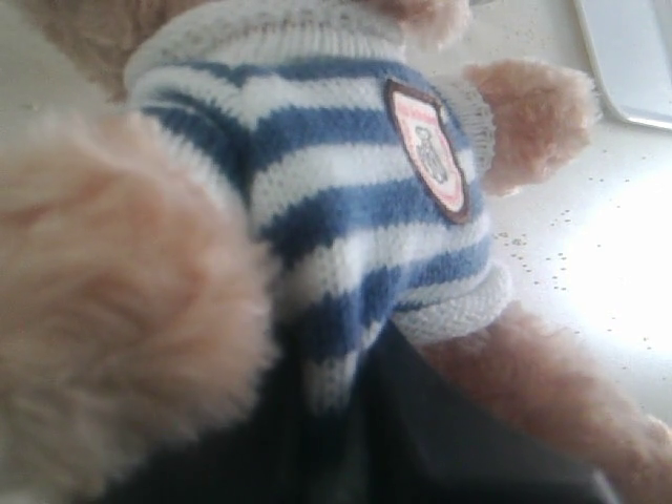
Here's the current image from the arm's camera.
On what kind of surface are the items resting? A white surface with dark specks
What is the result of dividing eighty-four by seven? Eighty-four divided by seven equals twelve.
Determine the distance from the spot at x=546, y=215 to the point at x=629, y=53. Somewhere around 22.3cm.
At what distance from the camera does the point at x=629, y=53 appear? The point at x=629, y=53 sits about 45.6cm away.
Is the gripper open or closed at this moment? The gripper appears to be closed on a piece of fabric.
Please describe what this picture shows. The picture shows a close view of a light brown plush toy wearing a blue and white striped knitted sweater with a patch on it, lying on a pale speckled surface, with dark gripper parts at the bottom edge.
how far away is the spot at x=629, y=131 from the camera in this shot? It's roughly 42.1cm from the lens.
